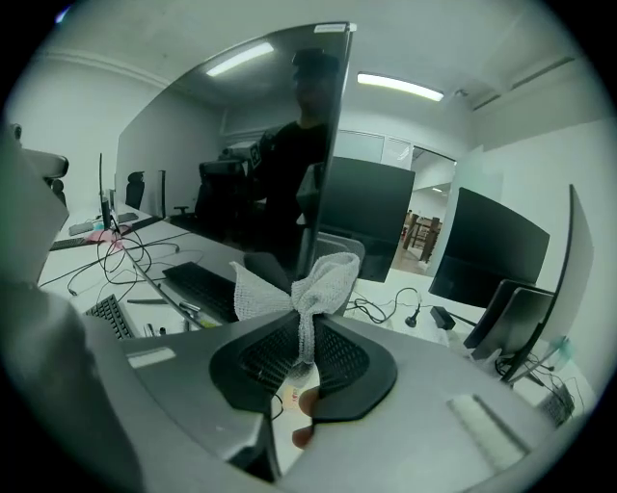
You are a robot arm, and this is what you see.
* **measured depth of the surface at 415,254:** 3.51 m
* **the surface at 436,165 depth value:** 1.90 m
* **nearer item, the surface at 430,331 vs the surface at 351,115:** The surface at 430,331
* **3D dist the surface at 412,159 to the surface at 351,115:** 1.30 m
